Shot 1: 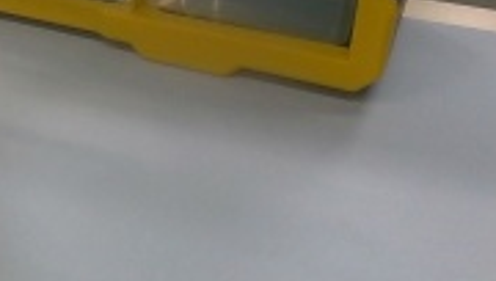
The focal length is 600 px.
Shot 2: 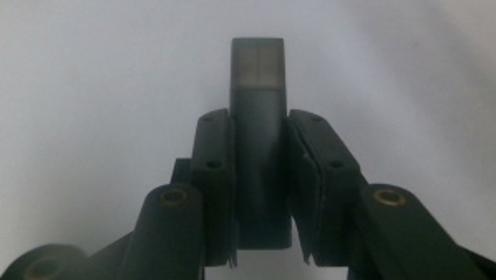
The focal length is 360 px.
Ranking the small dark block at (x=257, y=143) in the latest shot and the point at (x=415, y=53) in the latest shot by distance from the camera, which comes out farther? point at (x=415, y=53) in the latest shot
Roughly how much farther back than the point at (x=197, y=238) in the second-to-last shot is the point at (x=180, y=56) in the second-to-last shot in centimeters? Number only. 10.2
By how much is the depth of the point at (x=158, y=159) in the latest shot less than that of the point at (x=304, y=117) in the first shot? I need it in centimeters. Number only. 13.4
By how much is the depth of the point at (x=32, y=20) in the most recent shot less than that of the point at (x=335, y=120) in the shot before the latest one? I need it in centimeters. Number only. 10.7
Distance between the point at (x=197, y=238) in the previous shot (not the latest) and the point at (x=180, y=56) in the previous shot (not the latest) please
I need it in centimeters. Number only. 13.1
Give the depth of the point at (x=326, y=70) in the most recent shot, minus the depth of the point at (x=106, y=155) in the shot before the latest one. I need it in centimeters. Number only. -9.1
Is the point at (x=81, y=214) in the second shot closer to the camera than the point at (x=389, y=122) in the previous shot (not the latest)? Yes.
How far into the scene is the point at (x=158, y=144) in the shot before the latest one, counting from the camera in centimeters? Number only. 25.9
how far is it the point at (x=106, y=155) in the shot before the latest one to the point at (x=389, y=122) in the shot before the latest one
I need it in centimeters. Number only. 13.2
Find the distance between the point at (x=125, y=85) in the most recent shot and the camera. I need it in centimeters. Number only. 16.5
